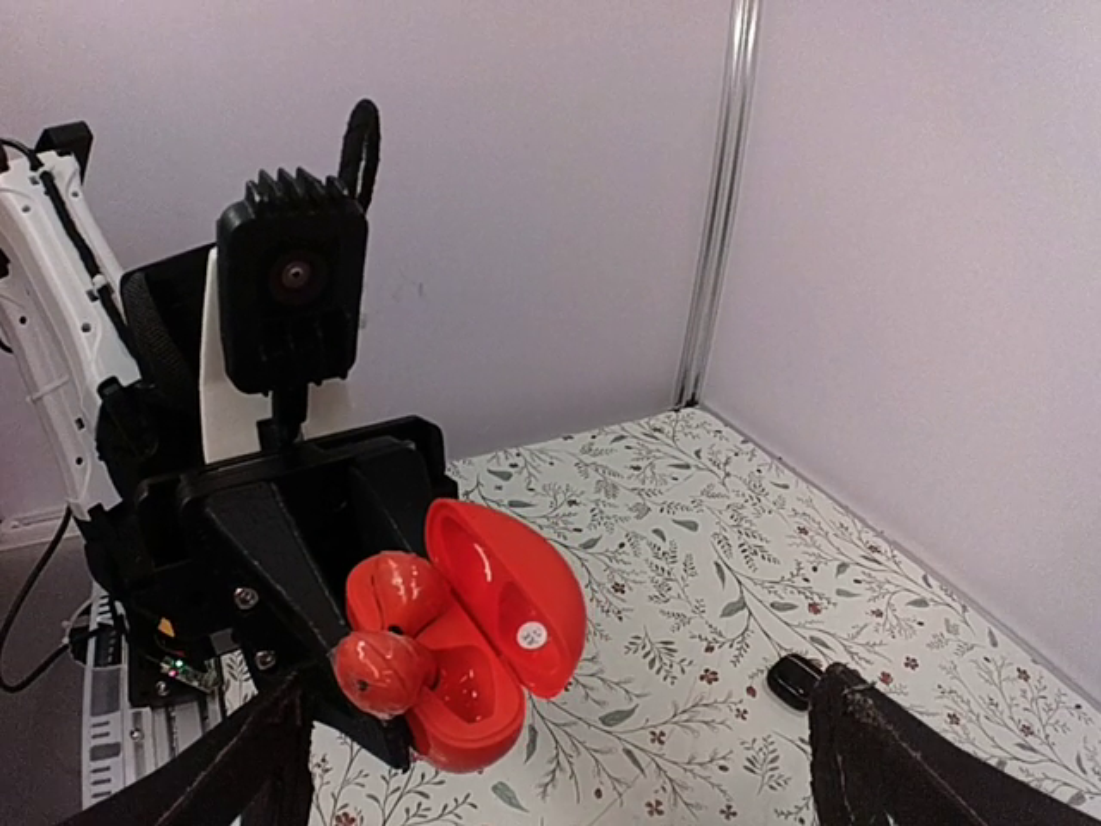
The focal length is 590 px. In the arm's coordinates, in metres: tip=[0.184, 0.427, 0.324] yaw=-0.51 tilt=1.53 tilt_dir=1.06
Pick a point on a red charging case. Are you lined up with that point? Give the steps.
Red charging case: pixel (506, 637)
Going straight down, the gripper lands at: (560, 710)
Error right in the image: about -0.010 m
Error up in the image: about 0.014 m
Image right, in the arm's axes = (cos(yaw), sin(yaw)) = (cos(-0.51), sin(-0.51)) = (0.873, -0.488)
Image up, in the arm's axes = (-sin(yaw), cos(yaw)) = (0.488, 0.873)
Move = error right * image right + error up * image up = -0.010 * (0.873, -0.488) + 0.014 * (0.488, 0.873) = (-0.002, 0.017) m
Goal = tip + move = (0.184, 0.427) + (-0.002, 0.017) = (0.182, 0.444) m
Distance to move = sqrt((-0.002)^2 + 0.017^2) = 0.017 m
Lined up (within 0.02 m)? 0.017 < 0.02, so yes
